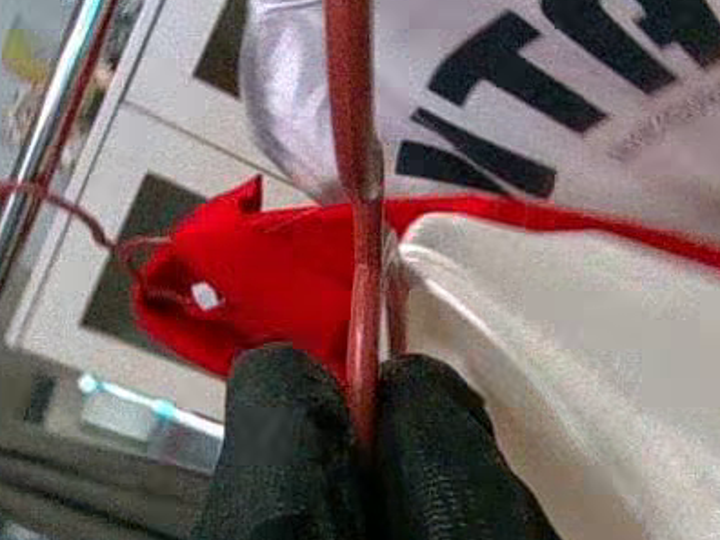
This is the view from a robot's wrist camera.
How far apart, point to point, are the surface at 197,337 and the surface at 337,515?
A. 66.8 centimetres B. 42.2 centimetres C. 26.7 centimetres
B.
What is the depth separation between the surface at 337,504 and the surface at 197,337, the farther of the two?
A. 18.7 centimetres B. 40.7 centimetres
B.
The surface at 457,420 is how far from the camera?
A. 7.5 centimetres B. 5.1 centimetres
A.
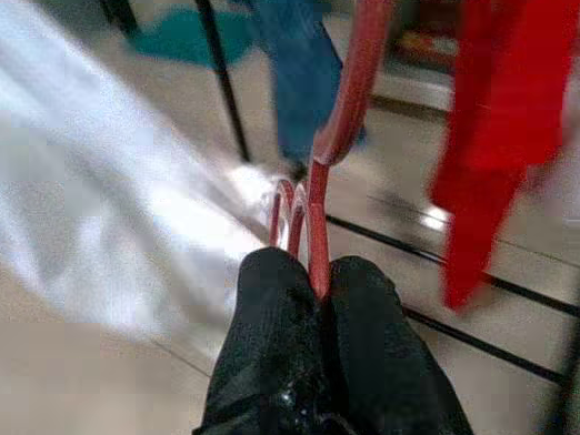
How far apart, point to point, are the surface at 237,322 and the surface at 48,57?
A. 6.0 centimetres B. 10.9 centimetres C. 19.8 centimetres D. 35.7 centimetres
C.
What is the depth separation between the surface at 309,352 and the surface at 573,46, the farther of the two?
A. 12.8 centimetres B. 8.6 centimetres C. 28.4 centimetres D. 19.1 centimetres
C.
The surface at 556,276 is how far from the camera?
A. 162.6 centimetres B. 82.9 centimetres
B.
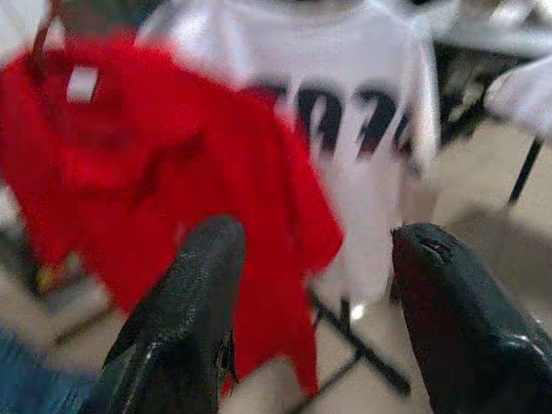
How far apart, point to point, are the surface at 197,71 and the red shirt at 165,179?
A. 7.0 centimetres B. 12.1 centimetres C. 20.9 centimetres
B.
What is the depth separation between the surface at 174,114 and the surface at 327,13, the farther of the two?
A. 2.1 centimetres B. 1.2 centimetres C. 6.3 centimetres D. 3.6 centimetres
C.
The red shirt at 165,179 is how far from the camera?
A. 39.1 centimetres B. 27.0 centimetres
A.
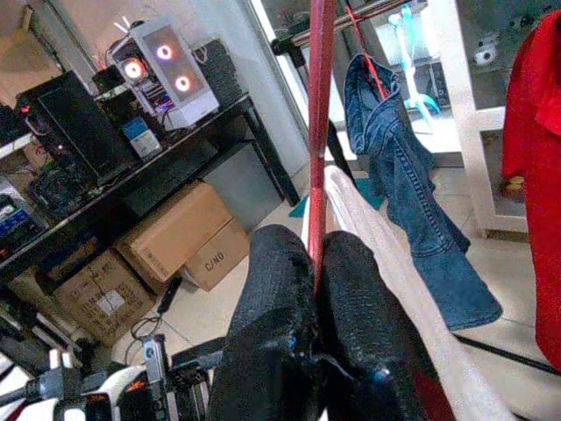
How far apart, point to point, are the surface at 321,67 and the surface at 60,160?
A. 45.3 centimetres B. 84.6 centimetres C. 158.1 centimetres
C.
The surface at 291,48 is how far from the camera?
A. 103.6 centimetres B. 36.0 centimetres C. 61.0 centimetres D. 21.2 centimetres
C.
